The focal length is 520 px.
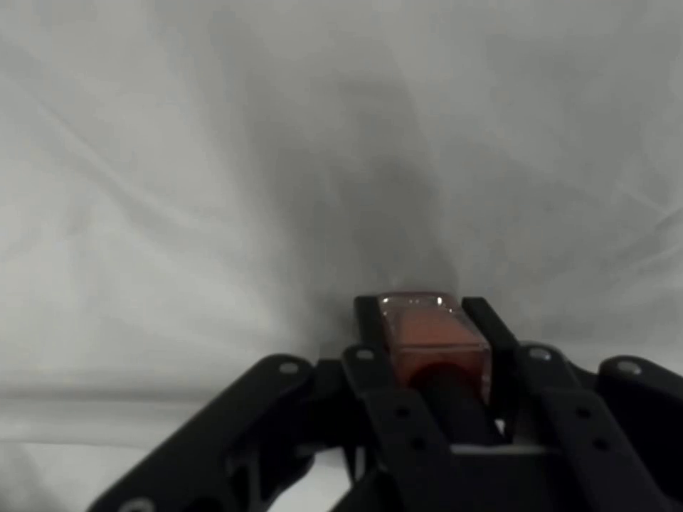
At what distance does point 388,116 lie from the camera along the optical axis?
16.4cm

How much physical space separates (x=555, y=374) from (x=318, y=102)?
0.339ft

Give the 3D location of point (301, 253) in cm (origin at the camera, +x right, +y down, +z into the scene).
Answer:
(-1.4, -0.1, 17.6)

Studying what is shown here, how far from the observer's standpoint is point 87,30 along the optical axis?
0.525 feet

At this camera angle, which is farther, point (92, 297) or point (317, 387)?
point (92, 297)

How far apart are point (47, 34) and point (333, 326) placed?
0.428 ft

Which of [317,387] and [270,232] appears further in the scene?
[270,232]

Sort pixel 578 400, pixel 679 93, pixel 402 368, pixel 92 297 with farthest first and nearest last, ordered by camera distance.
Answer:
pixel 92 297 → pixel 679 93 → pixel 402 368 → pixel 578 400

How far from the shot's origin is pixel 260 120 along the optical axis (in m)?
0.165

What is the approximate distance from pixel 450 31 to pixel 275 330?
4.39 inches

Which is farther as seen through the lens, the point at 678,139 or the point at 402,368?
the point at 678,139

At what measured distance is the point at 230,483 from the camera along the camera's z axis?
9.2 cm

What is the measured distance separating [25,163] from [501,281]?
16.3cm

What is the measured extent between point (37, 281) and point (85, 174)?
0.043 m

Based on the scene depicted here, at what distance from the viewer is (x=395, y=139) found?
16.6 centimetres

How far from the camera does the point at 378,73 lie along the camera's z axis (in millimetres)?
161

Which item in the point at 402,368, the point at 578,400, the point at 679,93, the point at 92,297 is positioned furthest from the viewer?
the point at 92,297

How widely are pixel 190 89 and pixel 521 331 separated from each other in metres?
0.135

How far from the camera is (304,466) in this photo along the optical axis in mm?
121

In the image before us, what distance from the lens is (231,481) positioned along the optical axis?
0.092 meters

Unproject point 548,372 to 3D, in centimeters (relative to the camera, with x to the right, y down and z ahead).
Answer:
(4.7, 2.7, 12.0)

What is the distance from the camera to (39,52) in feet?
0.531

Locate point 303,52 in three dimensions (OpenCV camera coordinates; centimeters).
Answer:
(-1.2, -6.2, 16.0)
